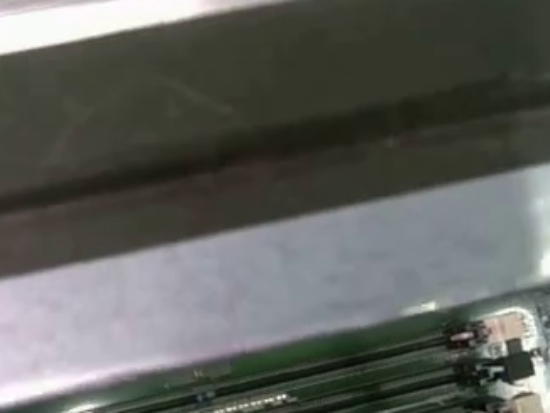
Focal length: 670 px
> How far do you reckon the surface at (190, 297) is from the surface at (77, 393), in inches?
About 1.5 in.
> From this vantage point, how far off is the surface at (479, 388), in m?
About 0.177 m.
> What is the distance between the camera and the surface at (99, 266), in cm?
About 18.3 cm.
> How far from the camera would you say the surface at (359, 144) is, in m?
About 0.201 m.
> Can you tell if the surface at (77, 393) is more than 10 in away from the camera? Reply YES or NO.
NO.
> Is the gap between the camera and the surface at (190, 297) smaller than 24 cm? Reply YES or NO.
YES.
